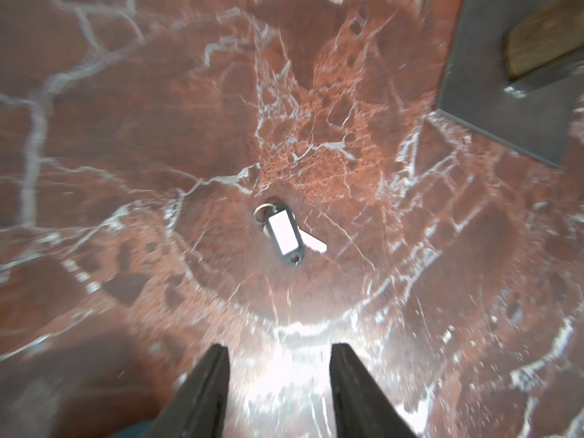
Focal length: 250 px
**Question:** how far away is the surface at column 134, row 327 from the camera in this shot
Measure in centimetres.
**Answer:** about 17.2 cm

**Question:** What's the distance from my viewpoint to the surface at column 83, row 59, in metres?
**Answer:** about 0.159 m

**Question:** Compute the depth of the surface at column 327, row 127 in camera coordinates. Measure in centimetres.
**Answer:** about 19.9 cm

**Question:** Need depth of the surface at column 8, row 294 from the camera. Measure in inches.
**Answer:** about 6.0 in

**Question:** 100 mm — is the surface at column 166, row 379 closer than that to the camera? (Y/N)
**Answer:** N

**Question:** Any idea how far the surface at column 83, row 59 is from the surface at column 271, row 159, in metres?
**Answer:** about 0.142 m

